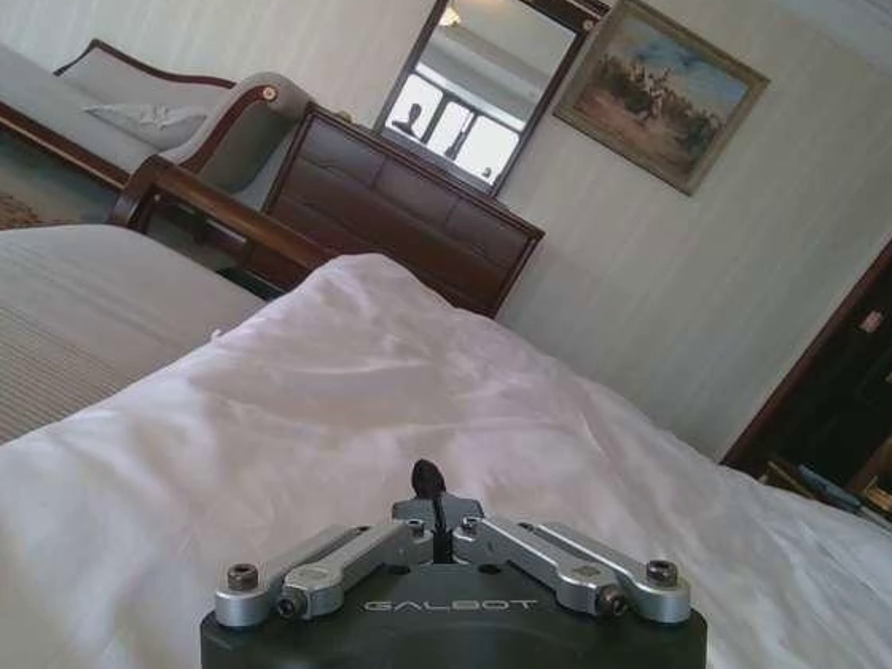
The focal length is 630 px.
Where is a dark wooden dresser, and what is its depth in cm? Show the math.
Position in the image: (354, 191)
Edge pixels: (286, 158), (512, 283)
Span in pixels = √((512 - 286)² + (283 - 158)²) = 258 px
Real span ≈ 111.5 cm
Distance from the camera = focal length × real span / span in pixels = 630 × 111.5 / 258 = 272.3 cm
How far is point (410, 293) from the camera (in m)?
1.127
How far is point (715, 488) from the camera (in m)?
1.105
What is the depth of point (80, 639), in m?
0.210
